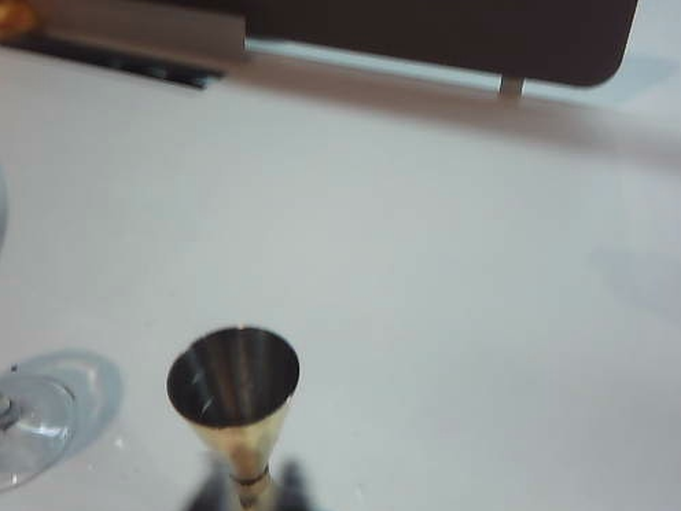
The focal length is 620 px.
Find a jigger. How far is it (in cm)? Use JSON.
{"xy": [231, 385], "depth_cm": 21.6}
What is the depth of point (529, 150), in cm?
58.8
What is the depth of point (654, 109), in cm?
65.6
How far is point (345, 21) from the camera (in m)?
0.716
